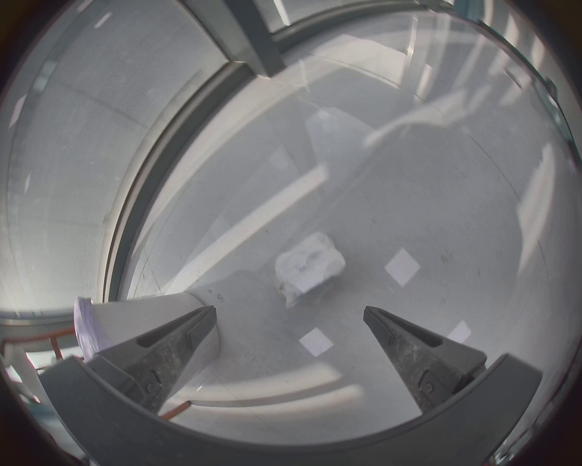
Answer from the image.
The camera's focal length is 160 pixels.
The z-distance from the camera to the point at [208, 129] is 35.3 centimetres.
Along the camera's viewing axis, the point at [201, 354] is 21.2 centimetres out.
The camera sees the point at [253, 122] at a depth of 30.4 centimetres.
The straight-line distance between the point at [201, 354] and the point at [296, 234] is 27.2 centimetres.
